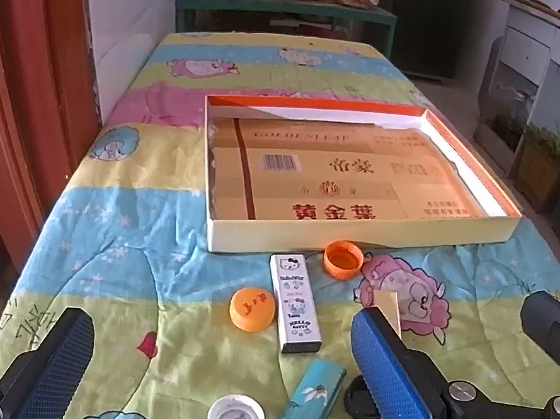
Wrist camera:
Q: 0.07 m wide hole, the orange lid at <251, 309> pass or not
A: yes
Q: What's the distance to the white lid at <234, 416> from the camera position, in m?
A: 0.196
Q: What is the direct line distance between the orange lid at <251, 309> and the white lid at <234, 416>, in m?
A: 0.072
